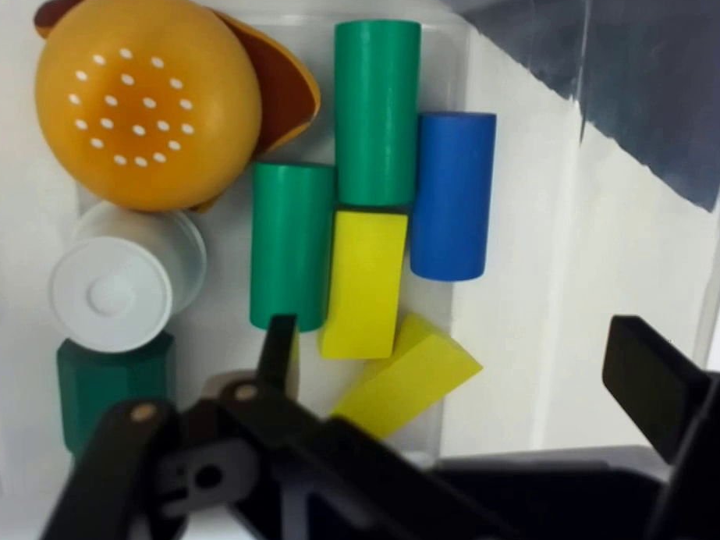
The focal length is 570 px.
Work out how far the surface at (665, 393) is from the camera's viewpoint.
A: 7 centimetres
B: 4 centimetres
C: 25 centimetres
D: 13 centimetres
D: 13 centimetres
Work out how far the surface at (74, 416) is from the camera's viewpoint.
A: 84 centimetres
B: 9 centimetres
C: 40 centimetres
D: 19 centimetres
D: 19 centimetres
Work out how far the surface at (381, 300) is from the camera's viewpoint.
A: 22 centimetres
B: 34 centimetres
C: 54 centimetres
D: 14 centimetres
A: 22 centimetres
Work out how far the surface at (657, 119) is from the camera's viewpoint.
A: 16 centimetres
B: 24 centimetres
B: 24 centimetres
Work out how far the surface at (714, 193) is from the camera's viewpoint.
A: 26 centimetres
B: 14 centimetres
A: 26 centimetres
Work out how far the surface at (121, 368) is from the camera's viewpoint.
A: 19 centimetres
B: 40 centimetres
A: 19 centimetres
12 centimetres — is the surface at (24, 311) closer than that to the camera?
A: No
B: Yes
A: No
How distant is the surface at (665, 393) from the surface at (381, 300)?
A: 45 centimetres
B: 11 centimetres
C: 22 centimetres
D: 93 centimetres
B: 11 centimetres
